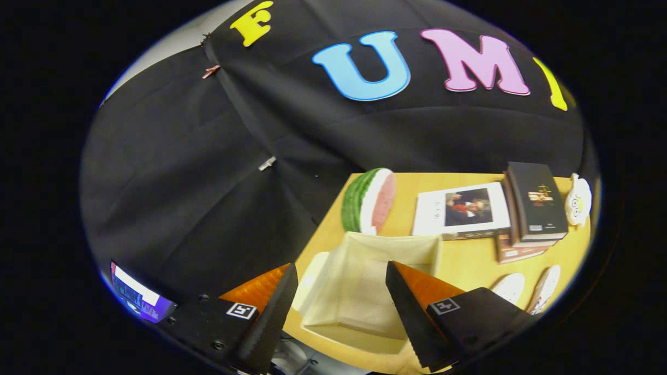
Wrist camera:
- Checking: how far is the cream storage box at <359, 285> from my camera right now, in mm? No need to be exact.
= 424
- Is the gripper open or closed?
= The gripper is open.
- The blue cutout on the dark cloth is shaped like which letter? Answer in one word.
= U
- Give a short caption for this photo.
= Gripper over a table with a bin and books
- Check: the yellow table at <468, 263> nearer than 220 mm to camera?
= No
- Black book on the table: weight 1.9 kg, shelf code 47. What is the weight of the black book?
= 1.9 kg
